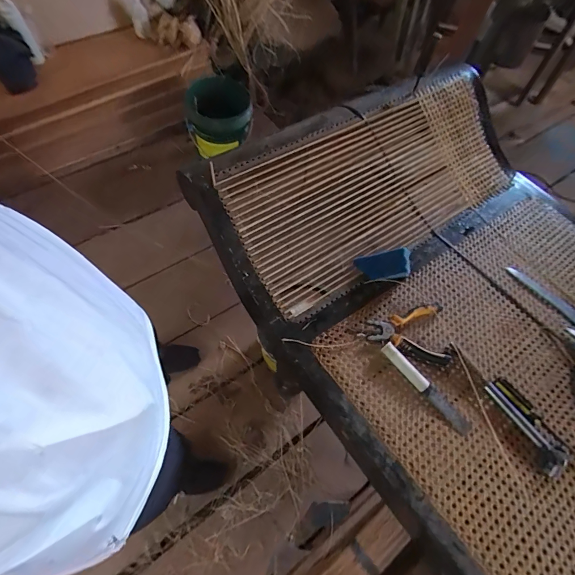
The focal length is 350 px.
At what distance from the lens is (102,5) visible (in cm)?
157.4

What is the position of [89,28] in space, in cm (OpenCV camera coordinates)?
(-90.1, -117.7, 158.7)

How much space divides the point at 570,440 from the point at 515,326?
20.3 cm

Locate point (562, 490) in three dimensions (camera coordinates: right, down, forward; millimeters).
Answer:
(420, 310, 533)

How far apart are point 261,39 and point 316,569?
7.473 ft

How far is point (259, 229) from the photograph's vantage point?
0.655m

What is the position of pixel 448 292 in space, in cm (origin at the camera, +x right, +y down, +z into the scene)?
(32.5, 1.1, 70.4)

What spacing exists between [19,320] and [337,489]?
1.164 metres

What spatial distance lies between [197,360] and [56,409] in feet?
3.618

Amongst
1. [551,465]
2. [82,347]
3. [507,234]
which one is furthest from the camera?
[507,234]

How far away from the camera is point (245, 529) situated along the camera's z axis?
42.22 inches

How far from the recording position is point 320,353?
0.619m

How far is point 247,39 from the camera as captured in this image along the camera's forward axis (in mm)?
1859

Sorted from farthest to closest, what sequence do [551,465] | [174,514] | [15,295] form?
[174,514] > [551,465] > [15,295]

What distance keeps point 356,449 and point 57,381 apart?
0.471 m

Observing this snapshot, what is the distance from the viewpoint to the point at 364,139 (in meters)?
0.738

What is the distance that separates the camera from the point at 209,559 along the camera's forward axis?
1.035m

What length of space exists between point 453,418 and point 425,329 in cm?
16.0

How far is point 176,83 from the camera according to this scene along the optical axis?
1.724 m

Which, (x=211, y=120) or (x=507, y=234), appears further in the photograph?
(x=211, y=120)

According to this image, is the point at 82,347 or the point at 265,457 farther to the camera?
the point at 265,457

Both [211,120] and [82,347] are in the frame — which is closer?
[82,347]

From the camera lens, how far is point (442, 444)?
555 mm
